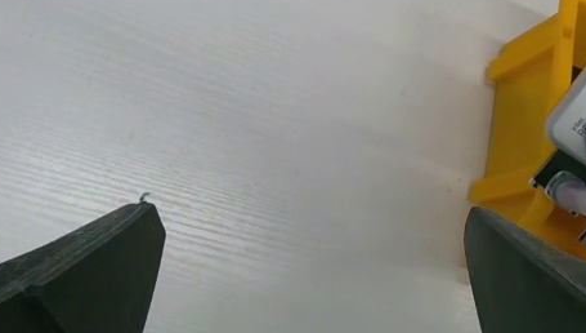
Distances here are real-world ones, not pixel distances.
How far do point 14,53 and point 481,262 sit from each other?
278mm

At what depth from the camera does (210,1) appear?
34.4 cm

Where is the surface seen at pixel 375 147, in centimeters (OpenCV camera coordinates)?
(5.3, -1.2, 35.4)

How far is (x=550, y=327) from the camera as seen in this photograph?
0.088 meters

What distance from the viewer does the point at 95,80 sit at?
0.318 meters

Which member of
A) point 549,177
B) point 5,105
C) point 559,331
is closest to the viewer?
point 559,331

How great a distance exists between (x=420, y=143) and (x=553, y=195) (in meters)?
0.150

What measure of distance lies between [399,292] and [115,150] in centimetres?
18.6

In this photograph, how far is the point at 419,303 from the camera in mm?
341

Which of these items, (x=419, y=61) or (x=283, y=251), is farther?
(x=419, y=61)

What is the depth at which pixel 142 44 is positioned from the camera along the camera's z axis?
1.078 feet

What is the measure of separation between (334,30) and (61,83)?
0.167 m

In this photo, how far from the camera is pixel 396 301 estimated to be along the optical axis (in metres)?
0.338

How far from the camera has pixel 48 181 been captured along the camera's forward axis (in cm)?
30.2

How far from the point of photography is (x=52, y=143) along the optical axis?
30.6 centimetres

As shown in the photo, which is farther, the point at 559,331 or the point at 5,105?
the point at 5,105

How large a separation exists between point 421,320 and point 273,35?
19.9cm

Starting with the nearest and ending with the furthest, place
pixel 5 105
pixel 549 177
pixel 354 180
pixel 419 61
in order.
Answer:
pixel 549 177
pixel 5 105
pixel 354 180
pixel 419 61

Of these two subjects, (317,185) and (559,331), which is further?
(317,185)

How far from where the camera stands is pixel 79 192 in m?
0.305

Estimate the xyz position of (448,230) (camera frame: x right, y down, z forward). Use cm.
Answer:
(10.1, 4.1, 35.6)

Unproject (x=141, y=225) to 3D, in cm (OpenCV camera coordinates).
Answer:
(-3.6, 1.4, 13.6)

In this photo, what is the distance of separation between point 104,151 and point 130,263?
0.641 ft
